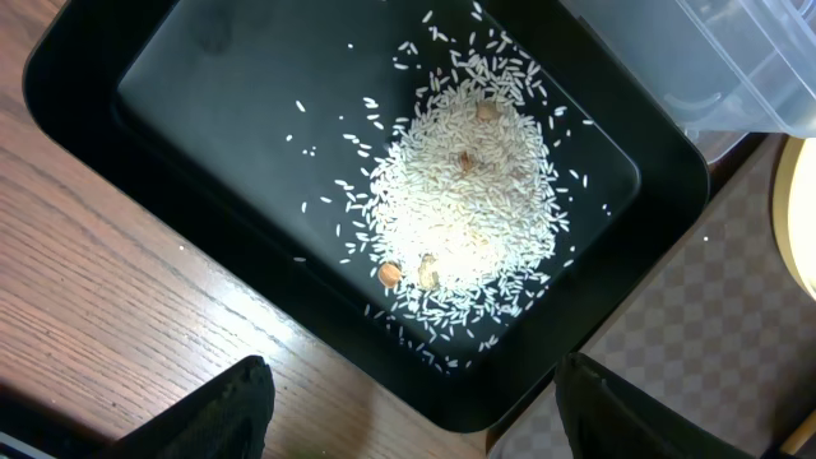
hand lateral shift for the black tray at (176, 119): 4.8 in to the left.
the black tray at (176, 119) vertical offset from gripper line, end-effector frame: 1.2 in up.
the black tray at (176, 119) ahead of fingertips along the approach axis: 5.8 in.
